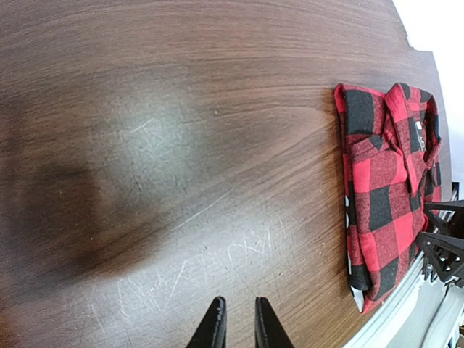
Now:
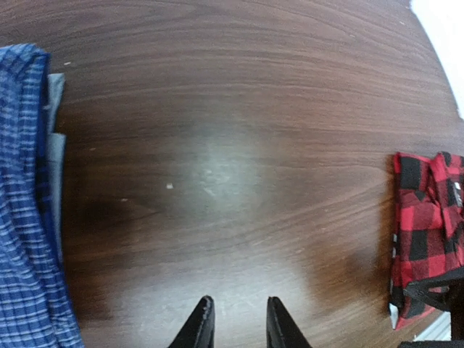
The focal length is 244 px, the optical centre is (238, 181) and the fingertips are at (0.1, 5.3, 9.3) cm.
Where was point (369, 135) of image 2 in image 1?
[303, 63]
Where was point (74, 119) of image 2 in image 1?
out of view
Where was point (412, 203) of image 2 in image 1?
[368, 154]
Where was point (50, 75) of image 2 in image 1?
out of view
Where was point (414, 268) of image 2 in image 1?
[376, 239]
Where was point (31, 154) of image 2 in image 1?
out of view
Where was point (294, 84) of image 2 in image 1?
out of view
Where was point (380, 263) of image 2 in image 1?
[332, 235]
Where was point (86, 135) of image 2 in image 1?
out of view
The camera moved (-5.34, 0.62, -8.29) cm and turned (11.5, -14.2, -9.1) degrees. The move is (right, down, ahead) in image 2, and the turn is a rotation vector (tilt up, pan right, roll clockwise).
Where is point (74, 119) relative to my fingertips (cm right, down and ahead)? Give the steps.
In image 1: out of view, so can't triangulate
Depth by eye ≈ 17.0 cm
Right of the camera ≈ -13.8 cm
Down from the camera ≈ -5.2 cm
From the fingertips = (right, down, depth) - fingertips = (-13.8, -5.2, 17.0) - (0.1, 5.3, 9.3) = (-13.9, -10.5, 7.7) cm
If I closed now, would that point be between the fingertips? no
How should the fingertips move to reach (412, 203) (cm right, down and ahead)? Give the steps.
In image 1: (368, 154)
Lens distortion: too large to triangulate
Depth by eye ≈ 23.2 cm
Right of the camera ≈ 20.2 cm
Down from the camera ≈ 2.5 cm
From the fingertips = (right, down, depth) - fingertips = (20.2, 2.5, 23.2) - (0.1, 5.3, 9.3) = (20.1, -2.8, 13.9) cm
If I closed now, would that point be between the fingertips? no
